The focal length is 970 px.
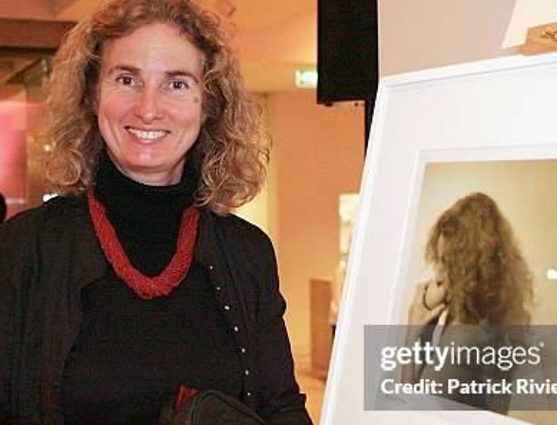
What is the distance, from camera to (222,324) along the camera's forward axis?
1.57 metres

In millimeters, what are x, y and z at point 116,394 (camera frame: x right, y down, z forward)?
(-247, 277, 1469)

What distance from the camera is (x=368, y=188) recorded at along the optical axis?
127 centimetres

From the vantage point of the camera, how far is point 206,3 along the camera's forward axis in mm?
6550

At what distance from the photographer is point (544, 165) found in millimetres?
1031

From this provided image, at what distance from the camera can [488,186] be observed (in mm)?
1100

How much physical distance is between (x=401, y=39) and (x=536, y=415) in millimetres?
1364

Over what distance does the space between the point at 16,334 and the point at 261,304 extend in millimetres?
411

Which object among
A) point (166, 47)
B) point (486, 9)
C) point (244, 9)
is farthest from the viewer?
point (244, 9)

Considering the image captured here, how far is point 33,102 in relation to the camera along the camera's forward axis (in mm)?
7823

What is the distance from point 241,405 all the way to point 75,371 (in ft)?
0.85

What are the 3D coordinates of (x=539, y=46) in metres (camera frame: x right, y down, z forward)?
(0.29, -0.18, 1.08)

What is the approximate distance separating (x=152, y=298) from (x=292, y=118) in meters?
7.56

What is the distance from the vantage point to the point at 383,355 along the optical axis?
1.19m

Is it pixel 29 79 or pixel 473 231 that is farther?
pixel 29 79

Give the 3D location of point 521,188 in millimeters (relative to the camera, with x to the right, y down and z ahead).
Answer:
(266, -26, 1059)

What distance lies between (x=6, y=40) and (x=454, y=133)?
21.6ft

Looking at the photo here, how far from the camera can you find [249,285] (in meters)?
1.63

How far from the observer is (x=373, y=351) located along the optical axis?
3.92ft

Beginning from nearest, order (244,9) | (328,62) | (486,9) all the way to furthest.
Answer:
(486,9) < (328,62) < (244,9)

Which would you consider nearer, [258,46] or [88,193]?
[88,193]

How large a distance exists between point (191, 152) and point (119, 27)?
0.87ft

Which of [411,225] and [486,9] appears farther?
[486,9]
